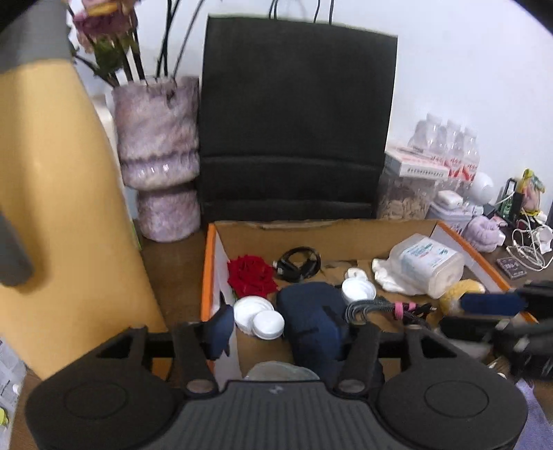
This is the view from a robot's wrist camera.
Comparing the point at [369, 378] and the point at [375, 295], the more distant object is the point at [375, 295].
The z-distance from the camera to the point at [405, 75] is three hundred fifty-seven millimetres.
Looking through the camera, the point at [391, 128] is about four hundred twenty-three millimetres away.
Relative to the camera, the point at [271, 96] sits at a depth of two hundred eighty millimetres.
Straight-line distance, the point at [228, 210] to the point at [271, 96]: one hundred sixty-nine millimetres.
